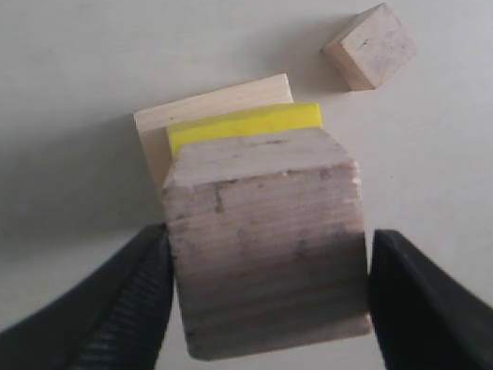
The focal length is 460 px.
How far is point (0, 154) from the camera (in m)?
0.28
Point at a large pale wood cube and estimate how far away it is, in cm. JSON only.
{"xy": [264, 217], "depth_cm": 10.7}
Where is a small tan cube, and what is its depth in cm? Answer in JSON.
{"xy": [372, 47], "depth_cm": 29.0}
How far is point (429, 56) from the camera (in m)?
0.34
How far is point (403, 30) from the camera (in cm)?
29.5
